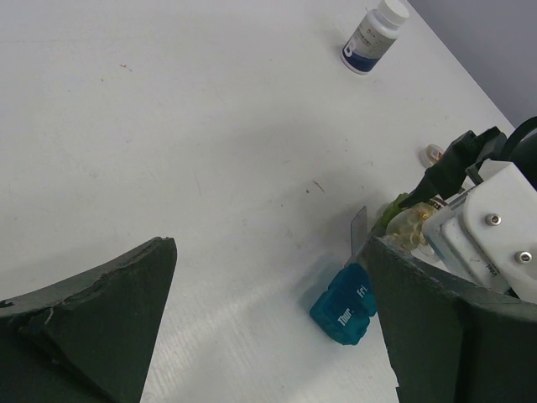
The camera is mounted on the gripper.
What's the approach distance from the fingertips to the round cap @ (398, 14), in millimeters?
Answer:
345 mm
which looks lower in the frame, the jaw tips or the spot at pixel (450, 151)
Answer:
the jaw tips
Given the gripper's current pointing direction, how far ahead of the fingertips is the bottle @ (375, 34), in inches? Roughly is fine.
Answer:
14 in
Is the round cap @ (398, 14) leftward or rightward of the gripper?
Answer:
right
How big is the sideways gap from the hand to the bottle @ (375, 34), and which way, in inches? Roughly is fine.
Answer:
right: 5 in
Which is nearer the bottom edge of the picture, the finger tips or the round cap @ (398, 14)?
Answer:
the finger tips
